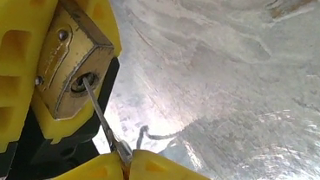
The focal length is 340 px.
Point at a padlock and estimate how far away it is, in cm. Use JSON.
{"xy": [69, 72], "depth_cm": 9.7}
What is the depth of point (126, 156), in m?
0.09
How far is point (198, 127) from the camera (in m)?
0.17
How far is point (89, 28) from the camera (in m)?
0.10
